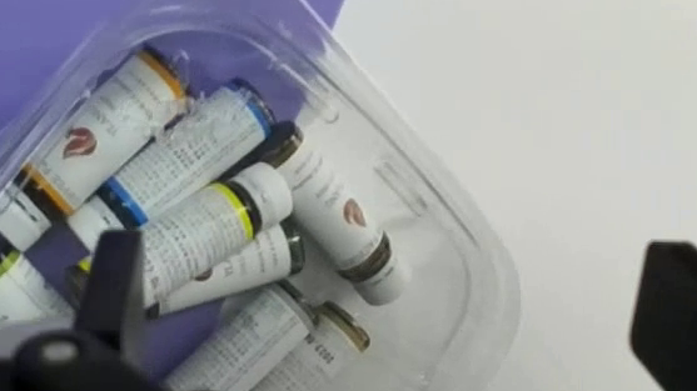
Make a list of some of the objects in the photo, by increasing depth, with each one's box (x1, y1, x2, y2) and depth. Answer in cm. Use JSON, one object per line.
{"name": "small white labeled bottle", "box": [140, 164, 293, 309], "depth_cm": 29.8}
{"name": "small white labeled bottle", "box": [66, 79, 274, 251], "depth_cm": 31.4}
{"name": "small white labeled bottle", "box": [65, 219, 305, 317], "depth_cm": 32.5}
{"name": "small white labeled bottle", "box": [253, 121, 409, 306], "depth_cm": 33.0}

